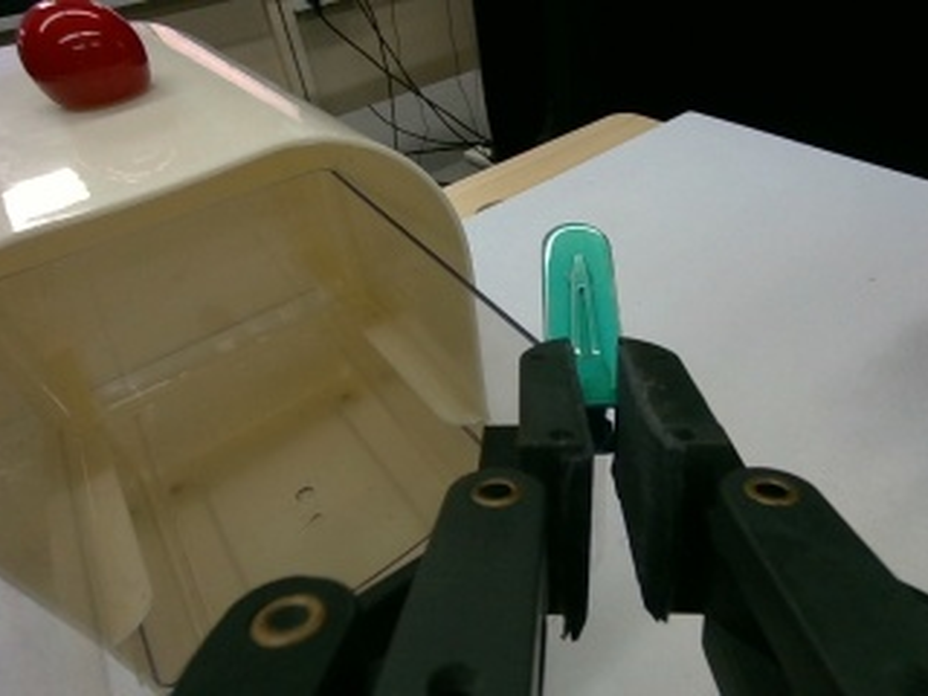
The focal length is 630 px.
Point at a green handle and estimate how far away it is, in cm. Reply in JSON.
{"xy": [584, 311], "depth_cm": 12.1}
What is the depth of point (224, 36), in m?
1.419
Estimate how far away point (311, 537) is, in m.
0.282
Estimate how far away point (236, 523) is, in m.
0.292
